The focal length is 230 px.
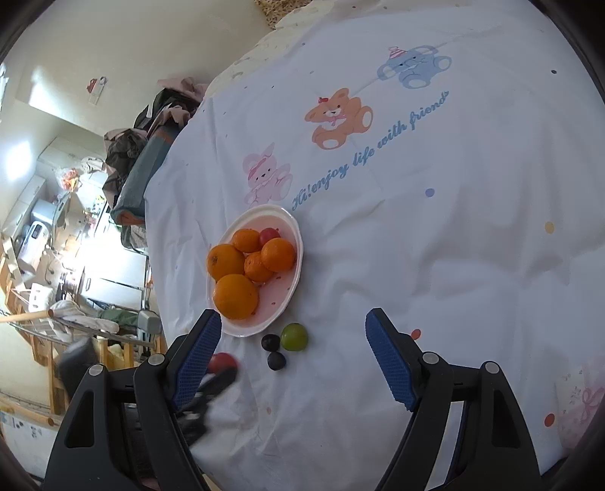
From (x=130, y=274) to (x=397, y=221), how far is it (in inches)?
111.31

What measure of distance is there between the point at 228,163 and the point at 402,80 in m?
0.40

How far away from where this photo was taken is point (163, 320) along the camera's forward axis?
48.3 cm

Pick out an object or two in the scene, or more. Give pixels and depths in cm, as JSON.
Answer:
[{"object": "tomato", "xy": [223, 362], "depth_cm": 21.2}, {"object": "green fruit", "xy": [294, 337], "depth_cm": 24.5}]

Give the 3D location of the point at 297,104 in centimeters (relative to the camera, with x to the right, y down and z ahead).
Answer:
(0.9, -29.2, 39.8)

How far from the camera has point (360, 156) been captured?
271 millimetres

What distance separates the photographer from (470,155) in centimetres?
16.9

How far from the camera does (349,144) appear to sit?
0.29 meters

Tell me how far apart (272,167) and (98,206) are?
3.11 metres

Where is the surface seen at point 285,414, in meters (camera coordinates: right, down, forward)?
(-0.009, 0.192, 0.224)

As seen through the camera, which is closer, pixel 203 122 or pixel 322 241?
pixel 322 241

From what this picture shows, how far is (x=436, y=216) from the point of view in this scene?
0.19m

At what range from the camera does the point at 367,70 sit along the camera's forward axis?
300mm

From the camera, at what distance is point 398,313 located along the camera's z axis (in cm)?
19.4

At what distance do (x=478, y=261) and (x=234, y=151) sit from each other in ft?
1.67

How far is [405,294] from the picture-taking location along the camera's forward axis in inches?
7.65

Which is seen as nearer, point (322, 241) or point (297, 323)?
point (297, 323)

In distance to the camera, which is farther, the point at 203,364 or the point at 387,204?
the point at 387,204
